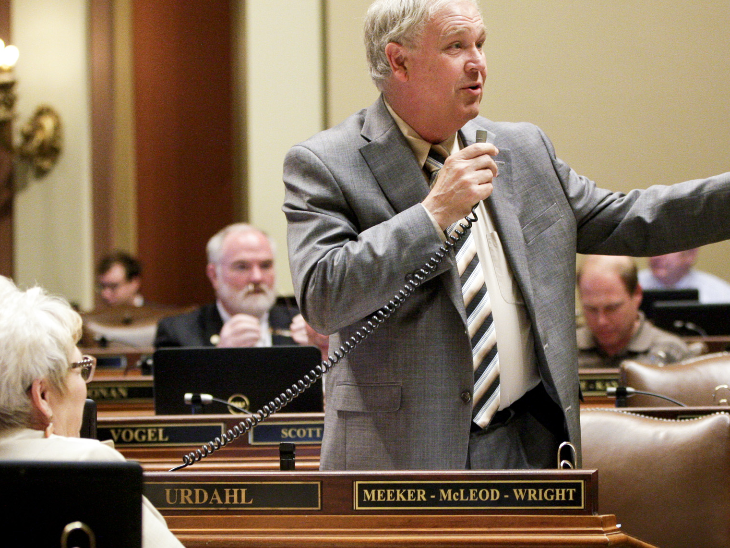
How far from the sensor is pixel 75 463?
2.92 m

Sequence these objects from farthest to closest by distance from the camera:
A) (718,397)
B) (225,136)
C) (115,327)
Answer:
(225,136) > (115,327) > (718,397)

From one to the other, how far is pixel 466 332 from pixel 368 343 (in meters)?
0.19

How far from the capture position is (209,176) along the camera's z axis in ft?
61.0

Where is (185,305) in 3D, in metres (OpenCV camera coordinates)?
(-1.32, 0.23, 18.24)

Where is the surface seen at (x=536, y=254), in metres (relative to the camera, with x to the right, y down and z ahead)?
(0.31, -0.03, 4.44)

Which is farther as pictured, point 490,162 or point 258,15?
point 258,15

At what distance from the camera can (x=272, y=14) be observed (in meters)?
15.4

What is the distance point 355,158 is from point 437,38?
0.27 metres

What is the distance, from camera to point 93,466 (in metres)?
2.91

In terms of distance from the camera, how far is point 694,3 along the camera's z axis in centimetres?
1511

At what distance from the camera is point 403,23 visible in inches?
172

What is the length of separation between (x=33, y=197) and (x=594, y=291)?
34.6 feet

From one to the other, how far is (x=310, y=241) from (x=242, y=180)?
491 inches

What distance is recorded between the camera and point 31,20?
1938 cm

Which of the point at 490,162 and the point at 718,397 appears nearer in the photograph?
the point at 490,162

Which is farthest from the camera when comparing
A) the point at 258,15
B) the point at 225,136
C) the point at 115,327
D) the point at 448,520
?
the point at 225,136

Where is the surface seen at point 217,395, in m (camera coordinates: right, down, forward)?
(-0.40, 0.33, 6.76)

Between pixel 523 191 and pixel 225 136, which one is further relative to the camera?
pixel 225 136

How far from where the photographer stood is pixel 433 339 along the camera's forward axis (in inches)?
167

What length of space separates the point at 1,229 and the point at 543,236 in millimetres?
15571

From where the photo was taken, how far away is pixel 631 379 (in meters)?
7.10

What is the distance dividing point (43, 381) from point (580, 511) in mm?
861
